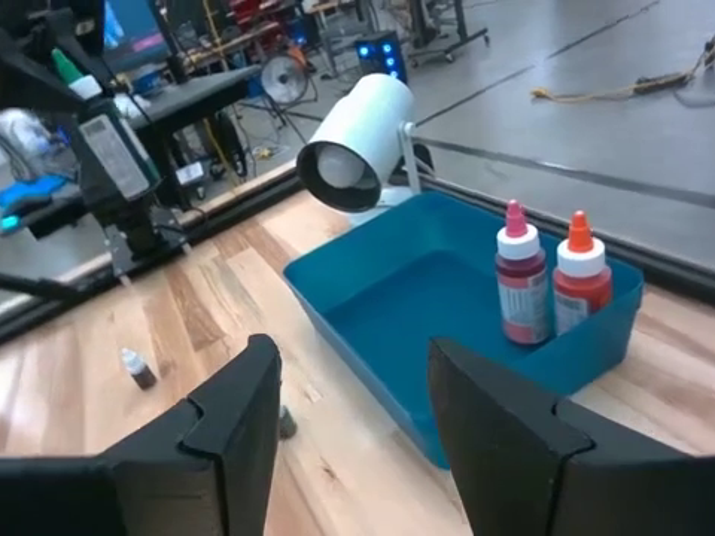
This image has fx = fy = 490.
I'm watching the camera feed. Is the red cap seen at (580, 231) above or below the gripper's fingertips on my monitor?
above

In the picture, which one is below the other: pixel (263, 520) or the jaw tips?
pixel (263, 520)

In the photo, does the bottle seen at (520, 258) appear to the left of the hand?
no

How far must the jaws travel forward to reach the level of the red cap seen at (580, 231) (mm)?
approx. 201 millimeters

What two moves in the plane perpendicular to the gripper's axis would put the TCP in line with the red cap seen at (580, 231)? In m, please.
right 0.162 meters, down 0.029 meters

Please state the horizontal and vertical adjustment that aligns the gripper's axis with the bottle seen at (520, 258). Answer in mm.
right 141 millimeters, down 58 millimeters

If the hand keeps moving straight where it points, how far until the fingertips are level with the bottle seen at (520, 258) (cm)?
approx. 23.2 centimeters

